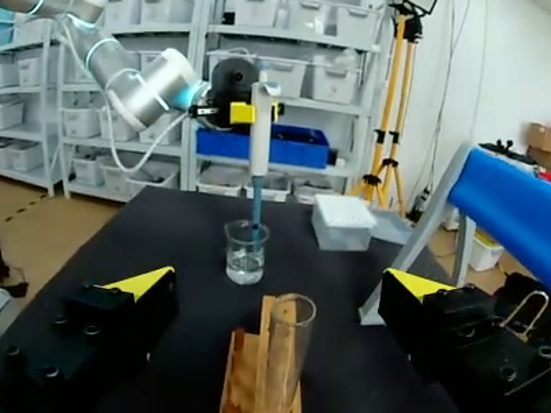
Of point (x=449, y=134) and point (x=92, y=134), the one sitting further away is point (x=449, y=134).
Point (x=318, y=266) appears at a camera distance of 0.50m.
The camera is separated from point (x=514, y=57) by 1.89m.
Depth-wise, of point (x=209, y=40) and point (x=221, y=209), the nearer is point (x=221, y=209).
